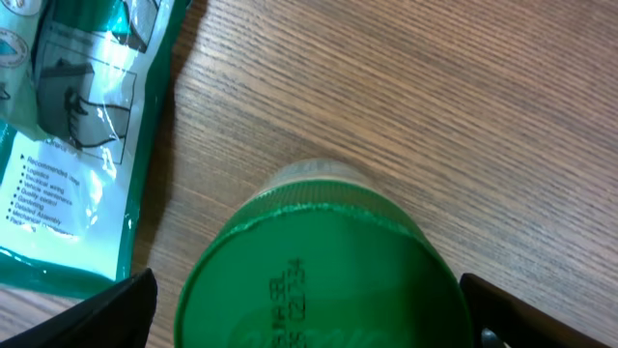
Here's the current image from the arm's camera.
[request] An arrow in the image starts at the green lid at [323, 275] and ends at the package at [71, 174]. Ignoring vertical movement, which way does it point, right or left?
[reply] left
[request] In a per-half count of items, which half's total, left or right, does the package at [71, 174] not add to?
[reply] right
